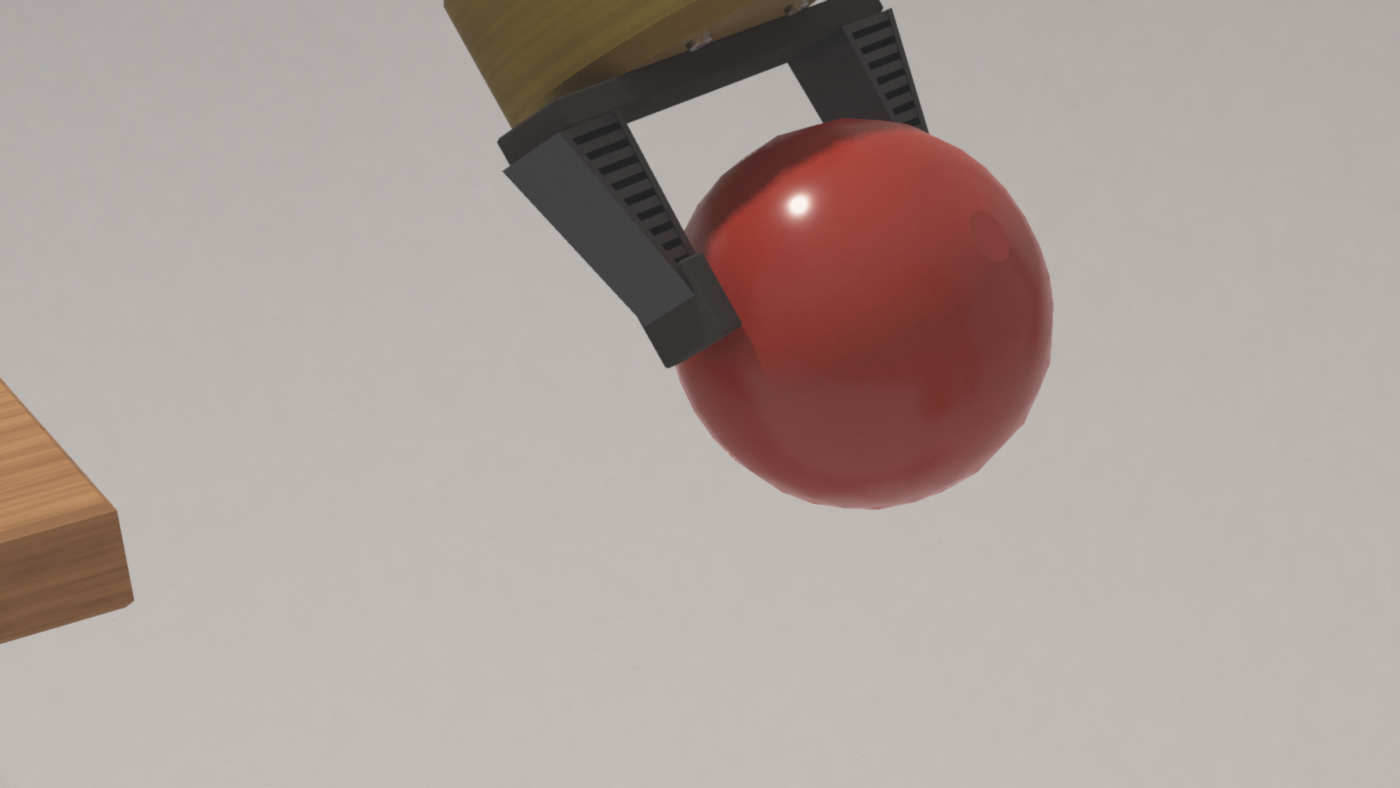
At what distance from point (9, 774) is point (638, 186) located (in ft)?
4.931

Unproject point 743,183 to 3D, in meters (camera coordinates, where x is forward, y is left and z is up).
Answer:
(0.745, -0.008, 0.039)

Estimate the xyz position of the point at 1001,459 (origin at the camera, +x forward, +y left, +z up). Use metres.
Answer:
(2.396, -0.182, -0.039)

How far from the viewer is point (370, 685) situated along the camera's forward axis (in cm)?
221.4

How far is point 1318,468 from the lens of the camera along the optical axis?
2330 mm

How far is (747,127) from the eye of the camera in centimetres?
302.1

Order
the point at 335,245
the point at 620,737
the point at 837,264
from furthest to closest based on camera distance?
the point at 335,245
the point at 620,737
the point at 837,264

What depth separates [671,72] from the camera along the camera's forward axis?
748mm

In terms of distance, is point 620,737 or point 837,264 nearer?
point 837,264

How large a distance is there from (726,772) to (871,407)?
4.444 ft

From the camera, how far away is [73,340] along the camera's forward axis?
9.090ft

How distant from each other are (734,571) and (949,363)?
1568mm

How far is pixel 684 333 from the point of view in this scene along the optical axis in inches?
28.79

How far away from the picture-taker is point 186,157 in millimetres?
3115

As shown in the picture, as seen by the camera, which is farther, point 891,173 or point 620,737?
point 620,737

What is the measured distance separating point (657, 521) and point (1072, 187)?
575 mm

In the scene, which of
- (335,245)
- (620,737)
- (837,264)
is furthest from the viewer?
(335,245)

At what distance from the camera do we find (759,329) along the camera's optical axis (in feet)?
2.399

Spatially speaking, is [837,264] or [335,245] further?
[335,245]

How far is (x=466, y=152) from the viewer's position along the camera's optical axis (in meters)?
3.046

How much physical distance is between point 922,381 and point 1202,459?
165.3cm

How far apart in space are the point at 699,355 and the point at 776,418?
2.0 cm

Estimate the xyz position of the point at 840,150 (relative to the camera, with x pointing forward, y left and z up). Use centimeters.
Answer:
(74.1, -2.6, 4.5)
